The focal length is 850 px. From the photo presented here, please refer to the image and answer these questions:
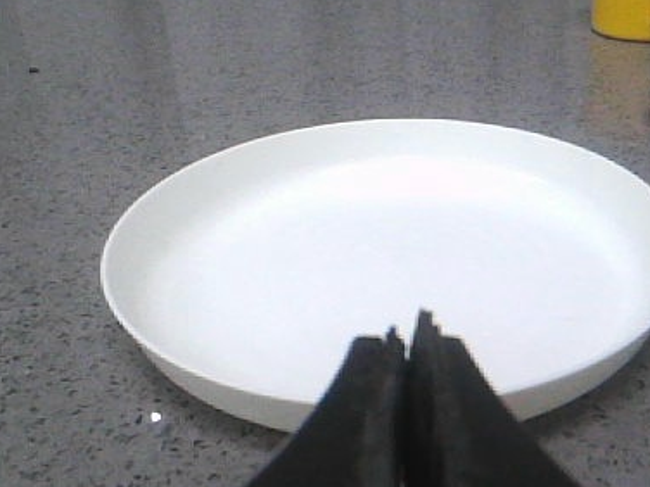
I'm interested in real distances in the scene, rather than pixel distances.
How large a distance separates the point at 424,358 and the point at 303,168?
24.7cm

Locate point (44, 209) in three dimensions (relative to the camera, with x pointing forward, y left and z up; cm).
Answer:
(35.9, 11.3, 1.4)

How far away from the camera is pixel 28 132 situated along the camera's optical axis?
0.441m

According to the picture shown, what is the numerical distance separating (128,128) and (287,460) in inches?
14.58

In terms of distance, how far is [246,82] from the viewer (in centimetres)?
49.5

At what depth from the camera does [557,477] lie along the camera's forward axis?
8.1cm

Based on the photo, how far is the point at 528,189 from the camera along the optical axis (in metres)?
0.329

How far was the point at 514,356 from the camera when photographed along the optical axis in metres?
0.242

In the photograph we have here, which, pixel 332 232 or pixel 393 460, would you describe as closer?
pixel 393 460

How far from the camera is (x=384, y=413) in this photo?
9.8 cm

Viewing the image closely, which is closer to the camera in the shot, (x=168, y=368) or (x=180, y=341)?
(x=168, y=368)

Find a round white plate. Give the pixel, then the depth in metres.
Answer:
(256, 349), 0.257 metres

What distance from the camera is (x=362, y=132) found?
36.6 centimetres

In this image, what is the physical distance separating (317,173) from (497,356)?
0.140 meters

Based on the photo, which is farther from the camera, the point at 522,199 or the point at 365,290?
the point at 522,199

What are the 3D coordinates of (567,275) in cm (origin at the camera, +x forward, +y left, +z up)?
(27.8, -8.1, -1.1)

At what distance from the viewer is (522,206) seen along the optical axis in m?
0.323

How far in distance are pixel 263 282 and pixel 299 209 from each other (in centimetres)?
5.4
